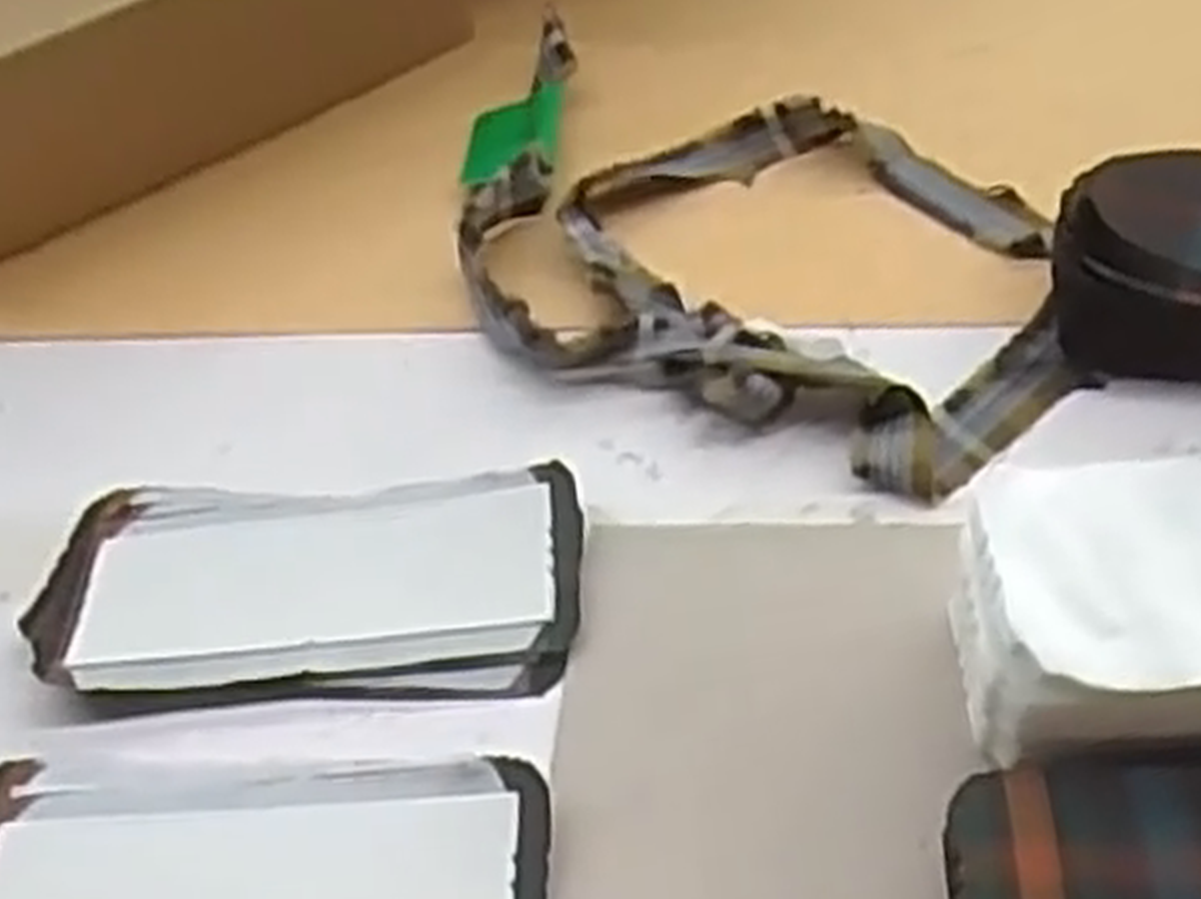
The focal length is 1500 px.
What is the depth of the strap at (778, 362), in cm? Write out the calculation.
Endpoints: (462, 164), (1099, 383)
Physical span ≈ 25.7 cm
Span in pixels = √((1099 − 462)² + (383 − 164)²) = 674 px
Depth = focal length × physical span / span in pixels = 1500 × 25.7 / 674 = 57.2 cm
